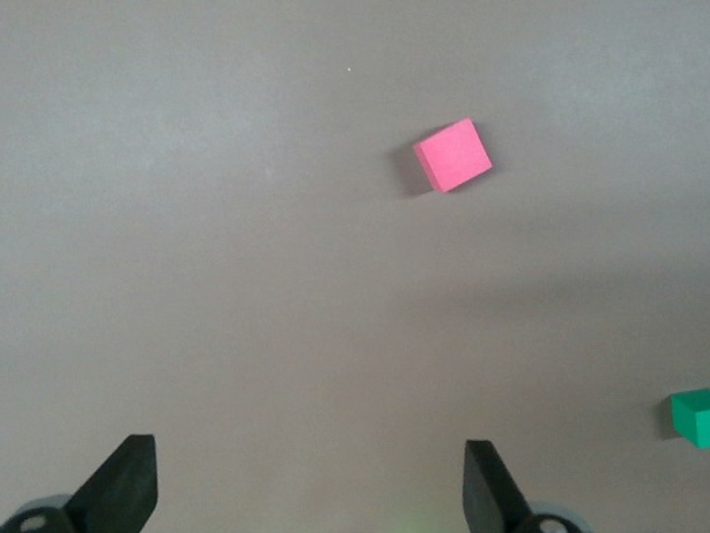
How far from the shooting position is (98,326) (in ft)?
2.156

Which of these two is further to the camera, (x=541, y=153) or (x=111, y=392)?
(x=111, y=392)

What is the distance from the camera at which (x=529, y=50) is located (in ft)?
1.957

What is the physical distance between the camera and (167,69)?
59.7cm

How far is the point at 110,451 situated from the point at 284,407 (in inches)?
9.69

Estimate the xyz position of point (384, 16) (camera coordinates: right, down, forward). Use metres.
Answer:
(0.033, -0.280, 0.588)

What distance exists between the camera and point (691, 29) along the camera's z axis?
0.593 meters

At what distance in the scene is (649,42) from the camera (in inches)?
23.45

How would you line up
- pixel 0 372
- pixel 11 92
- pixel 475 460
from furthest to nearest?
pixel 0 372
pixel 11 92
pixel 475 460

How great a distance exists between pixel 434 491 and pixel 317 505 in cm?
16.1

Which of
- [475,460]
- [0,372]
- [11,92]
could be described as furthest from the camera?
[0,372]

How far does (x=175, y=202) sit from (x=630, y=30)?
56.0cm

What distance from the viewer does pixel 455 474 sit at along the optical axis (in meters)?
0.701

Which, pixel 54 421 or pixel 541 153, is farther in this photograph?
pixel 54 421

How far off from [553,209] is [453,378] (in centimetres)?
24.3

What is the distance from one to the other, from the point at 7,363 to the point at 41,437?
11.0 cm

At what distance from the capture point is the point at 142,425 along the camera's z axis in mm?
684

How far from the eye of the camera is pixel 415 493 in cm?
70.6

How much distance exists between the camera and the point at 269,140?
24.16 inches

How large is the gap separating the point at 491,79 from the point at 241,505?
0.633 m

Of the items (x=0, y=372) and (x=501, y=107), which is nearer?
(x=501, y=107)

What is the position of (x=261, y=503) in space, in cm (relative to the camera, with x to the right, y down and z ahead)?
(-12.8, 32.5, 70.8)

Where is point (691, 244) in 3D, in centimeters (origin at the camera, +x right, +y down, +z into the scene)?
(40.9, -2.7, 64.1)
